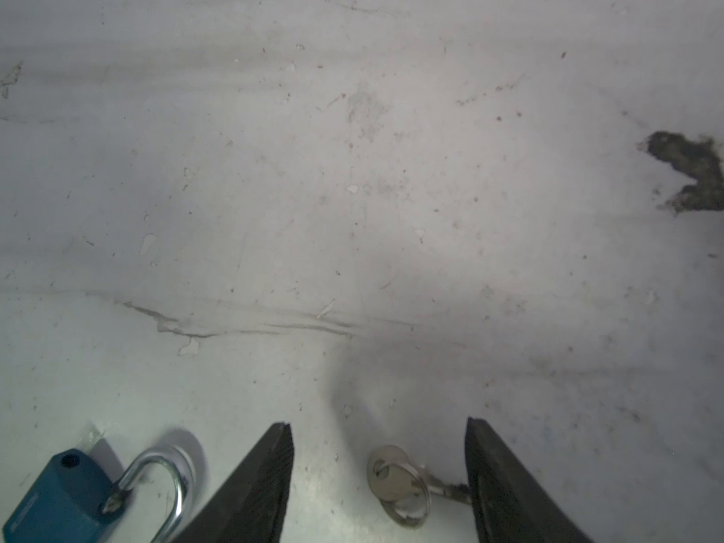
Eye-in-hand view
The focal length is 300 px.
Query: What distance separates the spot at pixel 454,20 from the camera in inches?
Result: 5.1
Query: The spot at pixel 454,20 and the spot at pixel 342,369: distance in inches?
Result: 5.8
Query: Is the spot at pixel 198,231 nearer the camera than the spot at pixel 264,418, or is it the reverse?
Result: spot at pixel 264,418
